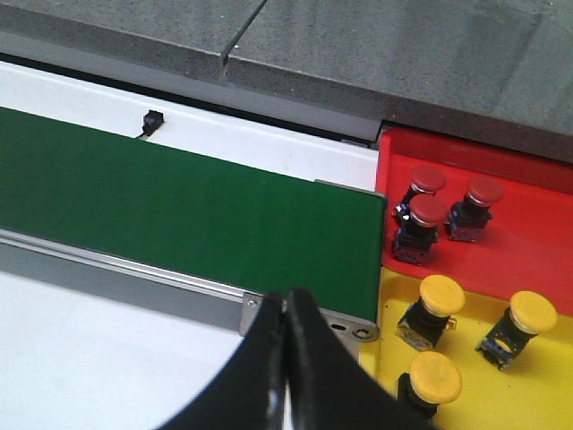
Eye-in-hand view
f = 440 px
distance from the yellow button at (x=434, y=376) to the green conveyor belt at (x=257, y=230) is roughly 187 mm
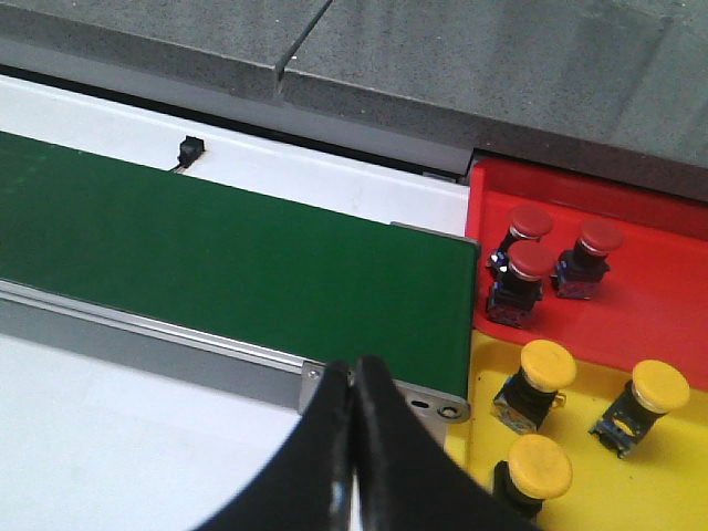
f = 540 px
distance from the red button at (x=532, y=221) to the green conveyor belt at (x=311, y=282) is roughly 203 mm
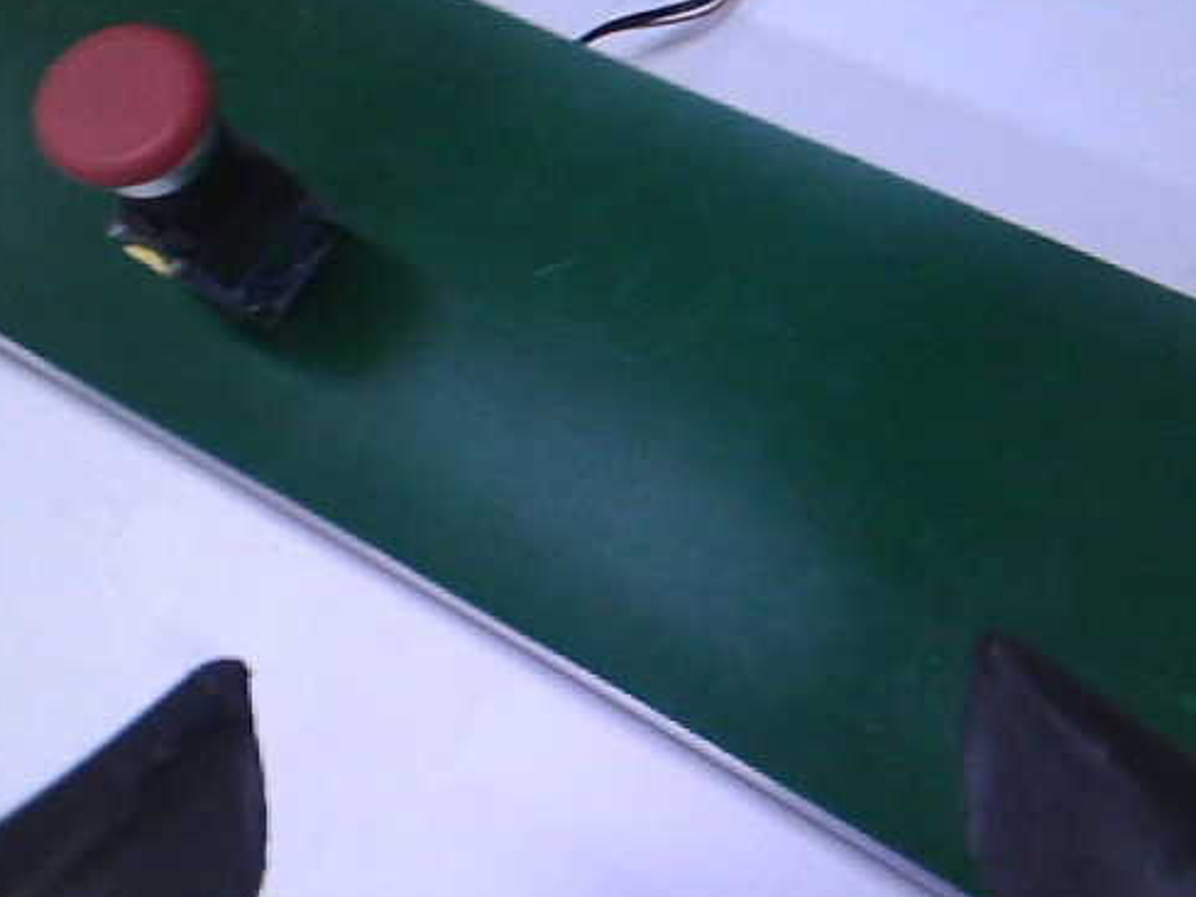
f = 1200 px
distance from the green conveyor belt at (x=754, y=421) to the red button at (x=125, y=103) is roughly 153 mm
